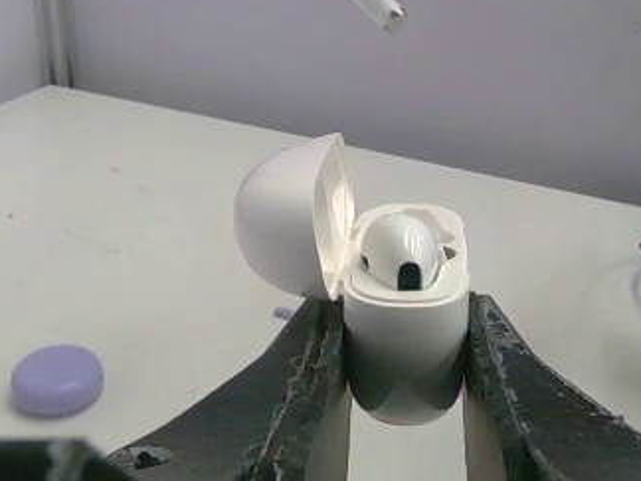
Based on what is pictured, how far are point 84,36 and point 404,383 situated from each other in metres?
0.92

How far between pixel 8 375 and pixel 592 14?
1.911 ft

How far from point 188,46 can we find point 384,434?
58.8 centimetres

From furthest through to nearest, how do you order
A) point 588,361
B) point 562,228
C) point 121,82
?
point 121,82 → point 562,228 → point 588,361

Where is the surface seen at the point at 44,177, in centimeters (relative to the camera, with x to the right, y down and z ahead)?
(-24.7, -5.8, 72.8)

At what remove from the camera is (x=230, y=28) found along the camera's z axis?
87.1 centimetres

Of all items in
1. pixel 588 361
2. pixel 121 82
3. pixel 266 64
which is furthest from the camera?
pixel 121 82

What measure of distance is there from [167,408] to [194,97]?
532 mm

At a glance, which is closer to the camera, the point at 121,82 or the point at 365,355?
the point at 365,355

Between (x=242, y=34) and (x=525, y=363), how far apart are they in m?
0.81

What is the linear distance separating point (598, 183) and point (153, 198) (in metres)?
0.44

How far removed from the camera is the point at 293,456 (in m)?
0.08

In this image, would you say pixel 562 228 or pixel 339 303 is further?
pixel 562 228

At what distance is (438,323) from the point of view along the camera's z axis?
11.8 cm

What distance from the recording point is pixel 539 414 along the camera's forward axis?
0.09 meters

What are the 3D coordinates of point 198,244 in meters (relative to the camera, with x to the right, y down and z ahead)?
(-0.096, 0.003, 0.638)

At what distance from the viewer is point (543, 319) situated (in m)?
0.56

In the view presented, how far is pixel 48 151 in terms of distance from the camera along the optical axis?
77.5 centimetres

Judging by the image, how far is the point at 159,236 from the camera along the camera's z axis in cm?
64.4

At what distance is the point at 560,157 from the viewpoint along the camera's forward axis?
2.581 ft

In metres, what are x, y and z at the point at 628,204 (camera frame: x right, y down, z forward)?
(0.321, -0.037, 0.779)

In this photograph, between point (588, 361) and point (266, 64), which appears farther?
point (266, 64)

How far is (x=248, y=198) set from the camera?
0.423ft
